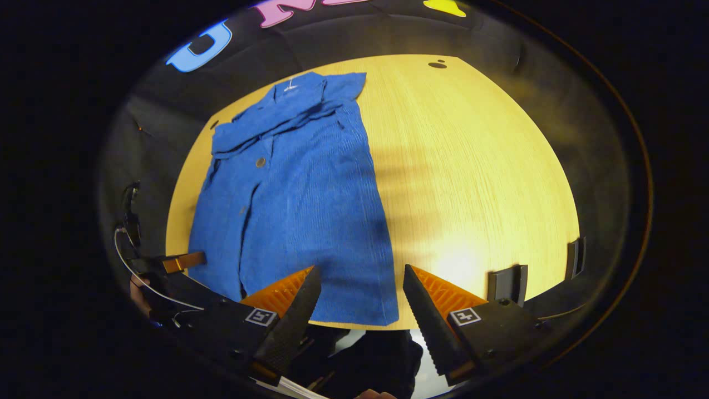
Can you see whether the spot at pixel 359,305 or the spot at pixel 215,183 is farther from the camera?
the spot at pixel 215,183

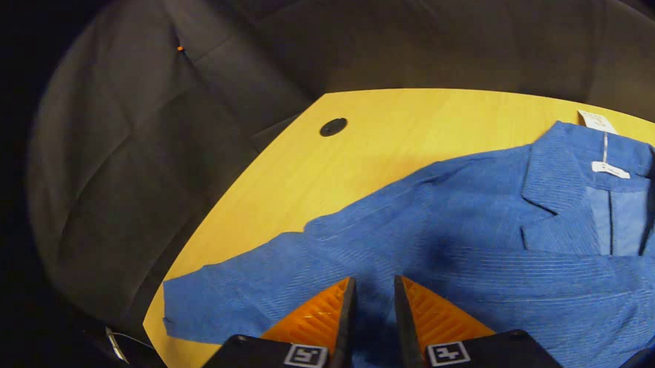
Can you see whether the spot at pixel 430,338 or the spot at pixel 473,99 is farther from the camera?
the spot at pixel 473,99

